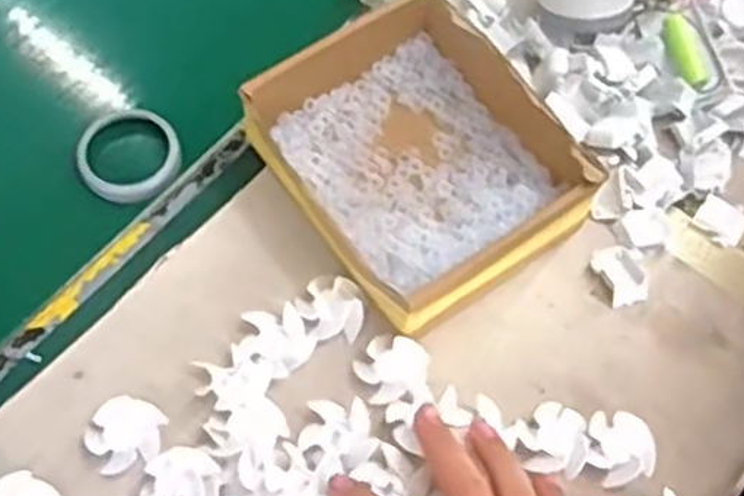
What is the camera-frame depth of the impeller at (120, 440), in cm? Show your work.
Edge pixels: (82, 437), (161, 437)
Actual span across the line of sight ~ 4.0 cm
Apparent span = 161 - 82 = 79 px
Focal length ~ 940 px
Depth = focal length * actual span / apparent span = 940 * 4.0 / 79 = 47.6 cm
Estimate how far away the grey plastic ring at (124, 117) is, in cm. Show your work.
Edge pixels: (74, 155), (181, 155)
Actual span across the line of sight ~ 6.5 cm
Apparent span = 181 - 74 = 107 px
Depth = focal length * actual span / apparent span = 940 * 6.5 / 107 = 57.1 cm
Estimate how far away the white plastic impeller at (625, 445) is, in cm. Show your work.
Edge pixels: (619, 410), (619, 488)
Actual span across the line of sight ~ 4.1 cm
Apparent span = 488 - 410 = 78 px
Depth = focal length * actual span / apparent span = 940 * 4.1 / 78 = 49.4 cm
